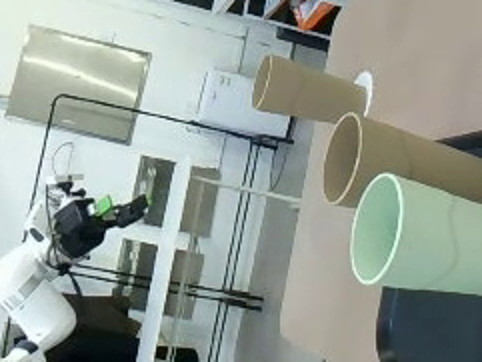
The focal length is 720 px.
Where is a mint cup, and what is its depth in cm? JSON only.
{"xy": [421, 239], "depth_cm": 51.0}
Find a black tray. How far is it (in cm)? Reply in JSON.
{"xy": [469, 349], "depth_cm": 66.6}
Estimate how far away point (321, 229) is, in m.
1.139
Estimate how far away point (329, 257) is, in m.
1.077
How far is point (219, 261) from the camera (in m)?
4.343
